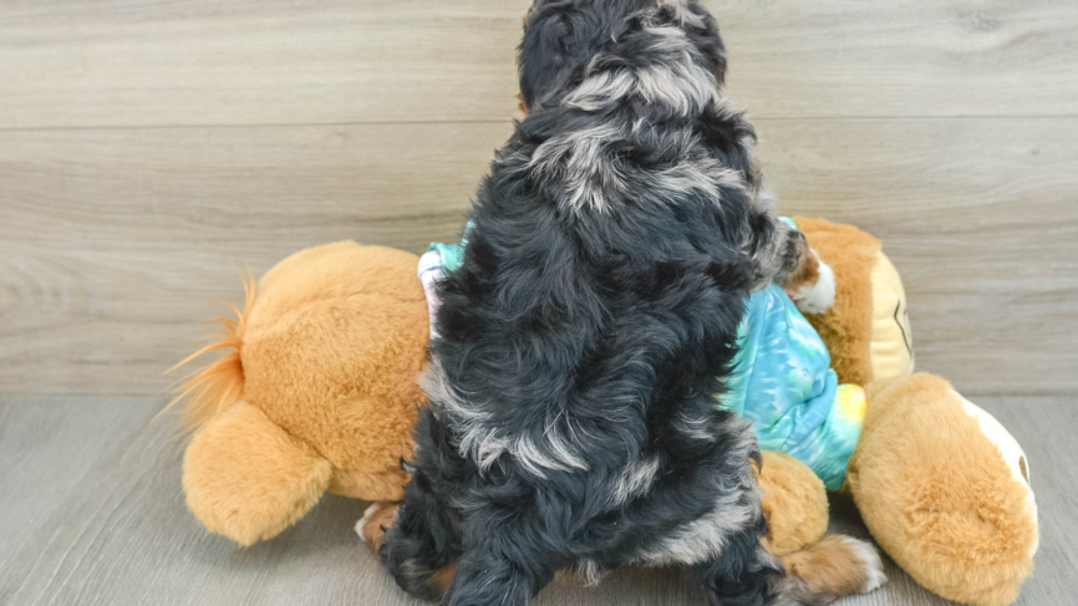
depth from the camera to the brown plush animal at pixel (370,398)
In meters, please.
0.59 m.
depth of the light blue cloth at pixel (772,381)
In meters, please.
0.59 m.
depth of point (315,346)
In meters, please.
0.59 m.
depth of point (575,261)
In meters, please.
0.50 m.
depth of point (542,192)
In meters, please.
0.51 m.
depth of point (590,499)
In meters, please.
0.49 m.
